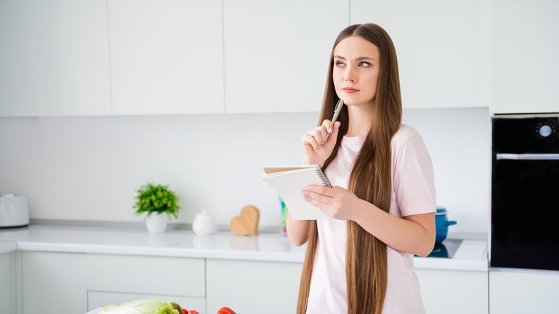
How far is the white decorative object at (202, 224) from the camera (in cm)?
305.9
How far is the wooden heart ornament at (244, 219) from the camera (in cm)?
303.5
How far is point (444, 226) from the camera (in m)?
2.662
